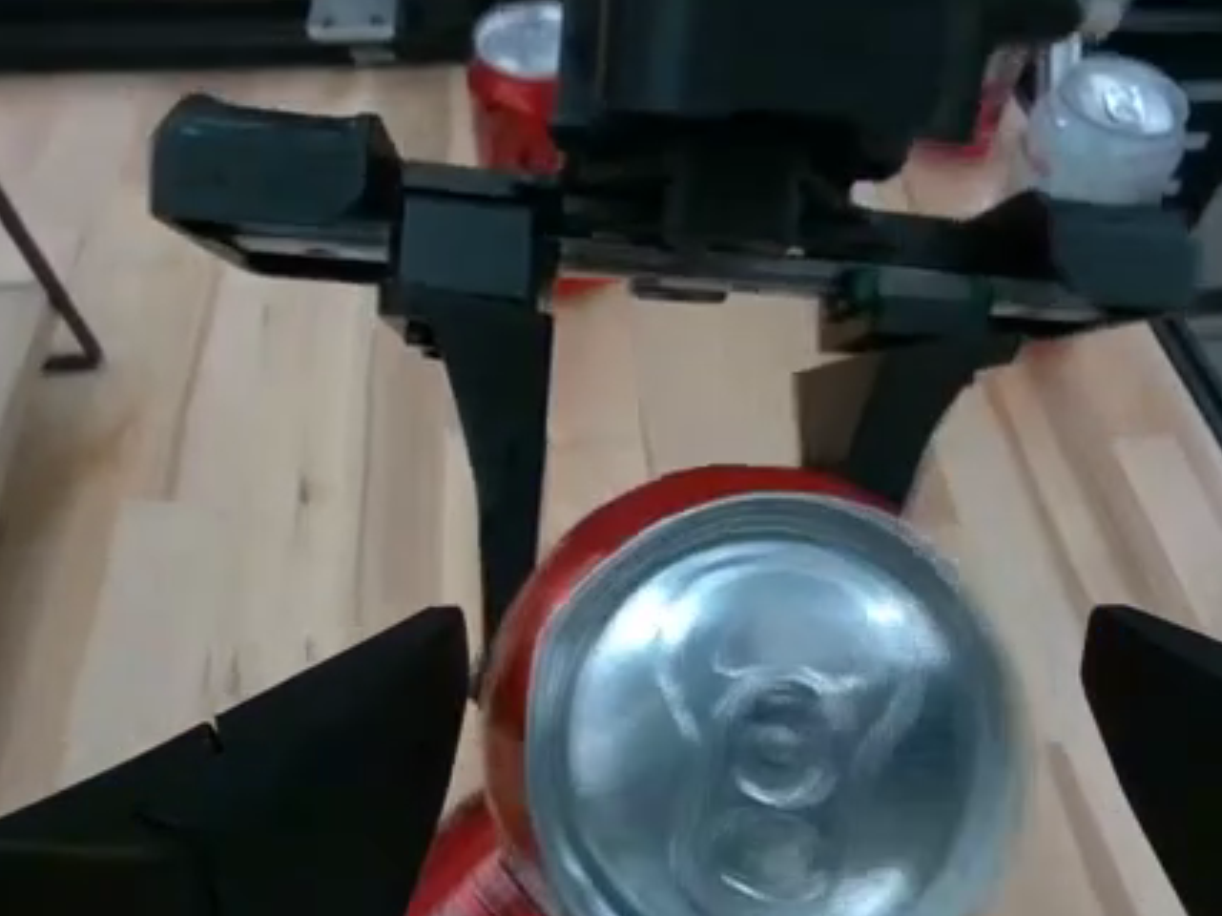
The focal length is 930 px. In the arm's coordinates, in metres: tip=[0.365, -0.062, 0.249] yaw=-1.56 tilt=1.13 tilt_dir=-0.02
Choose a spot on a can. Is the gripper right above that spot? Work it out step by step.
Can: at (756, 759)
Spot straight below the gripper: (778, 647)
Error right in the picture ≈ -0.004 m
Error up in the picture ≈ -0.016 m
Picture right, in the arm's axes = (cos(yaw), sin(yaw)) = (cos(-1.56), sin(-1.56)) = (0.011, -1.000)
Picture up, in the arm's axes = (-sin(yaw), cos(yaw)) = (1.000, 0.011)
Move = error right × picture right + error up × picture up = -0.004 × (0.011, -1.000) + (-0.016) × (1.000, 0.011) = (-0.016, 0.004) m
Goal = tip + move = (0.365, -0.062) + (-0.016, 0.004) = (0.349, -0.058) m
Length of the move = √((-0.016)² + 0.004²) = 0.016 m
Lined up (within 0.02 m)? 0.016 < 0.02, so yes
